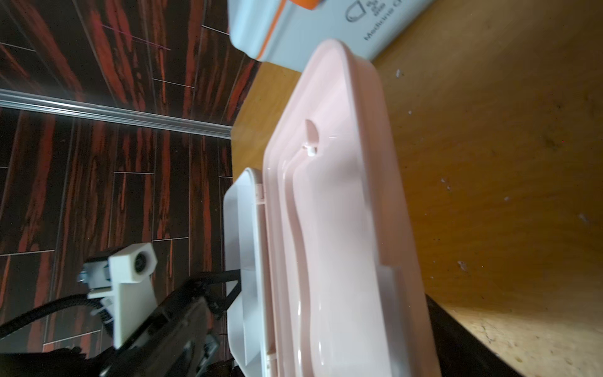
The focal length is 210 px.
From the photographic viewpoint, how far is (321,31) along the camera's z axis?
0.21m

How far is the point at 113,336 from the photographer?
0.689ft

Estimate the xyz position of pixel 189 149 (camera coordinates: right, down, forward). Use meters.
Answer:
(-0.477, -0.143, 0.865)

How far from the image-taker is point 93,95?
2.150ft

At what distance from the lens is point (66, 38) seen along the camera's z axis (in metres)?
0.48

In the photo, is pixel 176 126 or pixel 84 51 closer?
pixel 84 51

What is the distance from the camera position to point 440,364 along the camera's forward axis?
7.2cm

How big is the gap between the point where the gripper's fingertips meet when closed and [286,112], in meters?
0.13

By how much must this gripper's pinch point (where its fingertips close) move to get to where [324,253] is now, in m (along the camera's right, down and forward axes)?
(0.014, -0.003, 0.067)

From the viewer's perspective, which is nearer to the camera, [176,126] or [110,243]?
[110,243]

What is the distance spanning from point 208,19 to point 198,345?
606mm

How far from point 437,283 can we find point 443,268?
0.01 m

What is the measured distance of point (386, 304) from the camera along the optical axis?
0.218ft

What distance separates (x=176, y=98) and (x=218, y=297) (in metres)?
0.69

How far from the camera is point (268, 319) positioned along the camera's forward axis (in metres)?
0.19

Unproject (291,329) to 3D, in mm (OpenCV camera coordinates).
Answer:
(-12, 115, 183)

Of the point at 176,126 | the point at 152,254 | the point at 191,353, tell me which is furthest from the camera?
the point at 176,126

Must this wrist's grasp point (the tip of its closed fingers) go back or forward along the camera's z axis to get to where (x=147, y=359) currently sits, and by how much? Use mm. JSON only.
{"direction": "back", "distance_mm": 31}

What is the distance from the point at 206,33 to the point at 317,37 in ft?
1.48

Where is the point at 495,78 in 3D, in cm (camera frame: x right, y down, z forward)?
(14.0, -7.4, 15.5)

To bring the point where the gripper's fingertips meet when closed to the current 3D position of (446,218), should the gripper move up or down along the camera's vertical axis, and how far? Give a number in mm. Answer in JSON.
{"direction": "up", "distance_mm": 26}

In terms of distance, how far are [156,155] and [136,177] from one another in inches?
4.00

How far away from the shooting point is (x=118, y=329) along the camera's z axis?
7.90 inches

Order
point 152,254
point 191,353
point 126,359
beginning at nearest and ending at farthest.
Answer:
point 126,359, point 191,353, point 152,254

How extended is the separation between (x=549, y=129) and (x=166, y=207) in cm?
93.2

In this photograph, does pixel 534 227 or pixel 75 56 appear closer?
pixel 534 227

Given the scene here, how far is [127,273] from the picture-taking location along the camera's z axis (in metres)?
0.20
